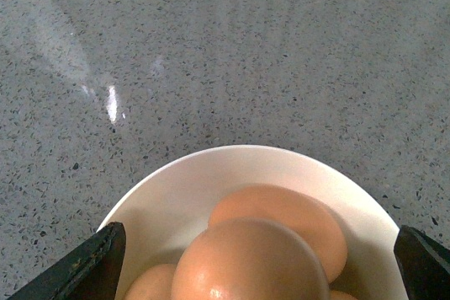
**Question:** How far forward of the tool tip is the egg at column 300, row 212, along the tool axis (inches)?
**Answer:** 1.1 in.

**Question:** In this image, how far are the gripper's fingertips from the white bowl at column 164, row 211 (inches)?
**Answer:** 2.0 in.

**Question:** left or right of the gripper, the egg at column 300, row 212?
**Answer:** Right.

